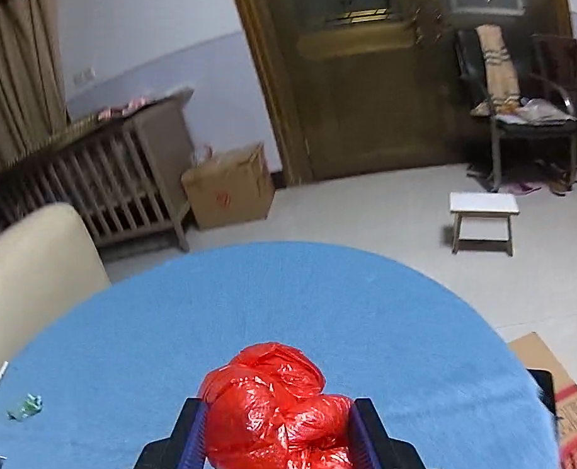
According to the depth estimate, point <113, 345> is 1.8 feet from the camera.
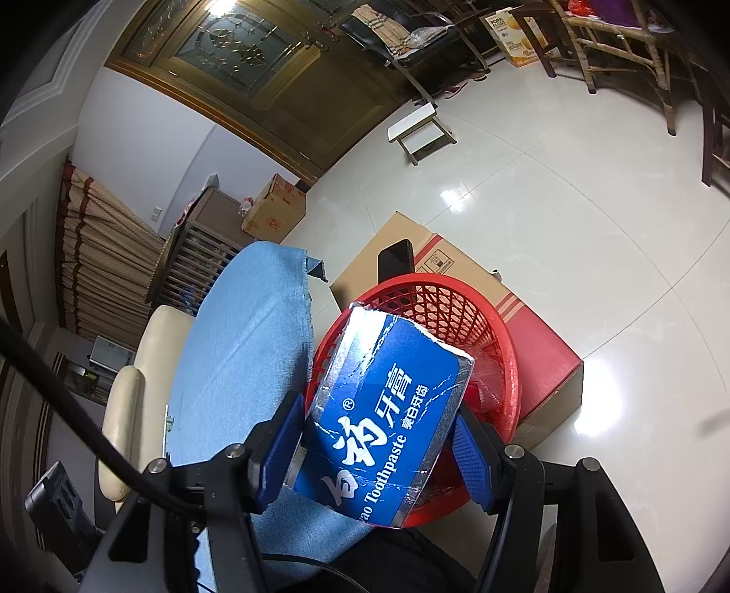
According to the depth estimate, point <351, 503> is 0.3 feet from the camera.
